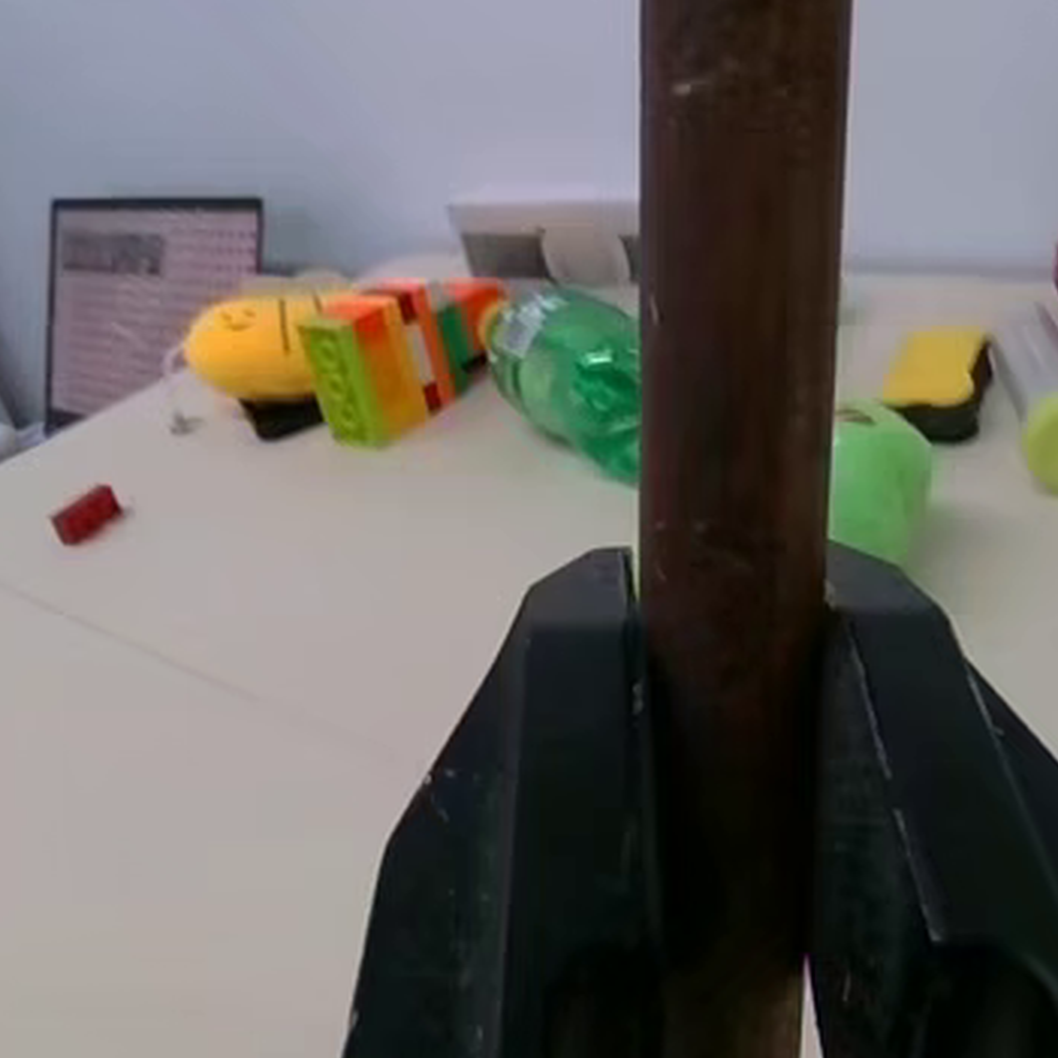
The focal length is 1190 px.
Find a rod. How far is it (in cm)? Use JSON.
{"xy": [752, 203], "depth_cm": 7.0}
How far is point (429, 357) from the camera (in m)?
0.599
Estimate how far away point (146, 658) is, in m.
0.446
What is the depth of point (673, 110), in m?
0.071
